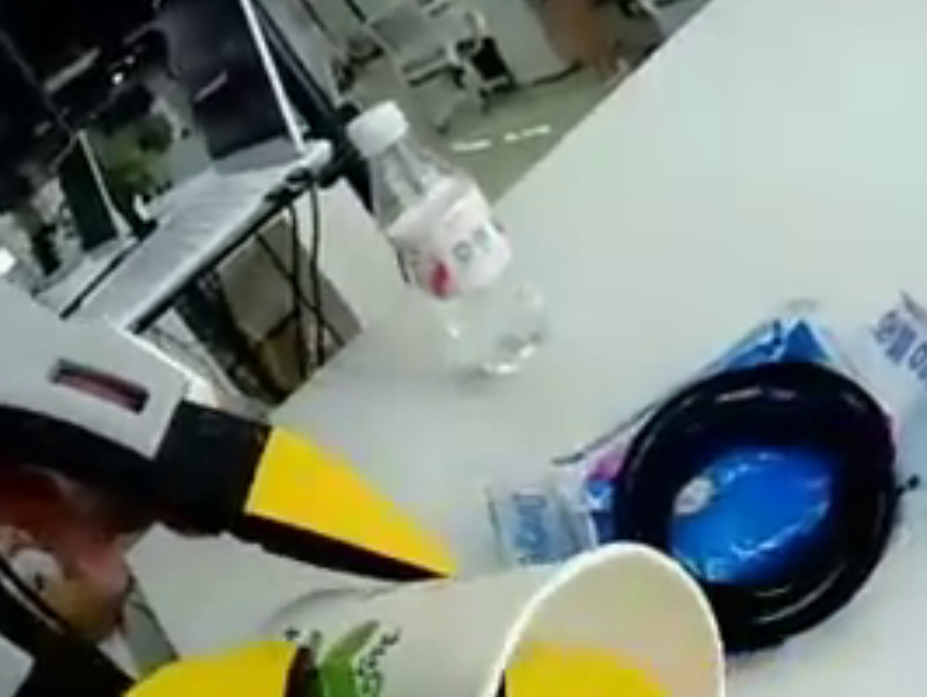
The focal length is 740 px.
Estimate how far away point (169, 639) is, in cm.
41.5
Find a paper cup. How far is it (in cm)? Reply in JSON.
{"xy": [412, 656], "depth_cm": 10.0}
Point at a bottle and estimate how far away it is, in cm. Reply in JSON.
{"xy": [458, 263], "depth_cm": 41.3}
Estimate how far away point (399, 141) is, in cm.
40.4
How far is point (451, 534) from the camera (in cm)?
35.8
